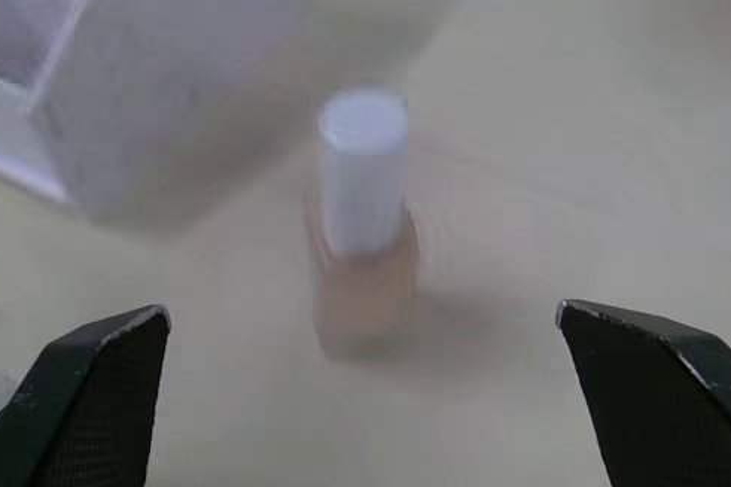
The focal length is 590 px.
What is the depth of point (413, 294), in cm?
23.8
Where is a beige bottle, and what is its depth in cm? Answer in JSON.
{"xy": [364, 240], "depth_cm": 17.3}
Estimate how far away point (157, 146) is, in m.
0.294
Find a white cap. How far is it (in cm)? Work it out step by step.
Location: (364, 124)
Endpoints: (320, 172), (404, 172)
Size in pixels = 404 - 320 = 84 px
Real size: about 2.2 cm
Distance from the camera = focal length * real size / size in pixels = 590 * 2.2 / 84 = 15.5 cm
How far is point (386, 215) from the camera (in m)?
0.167
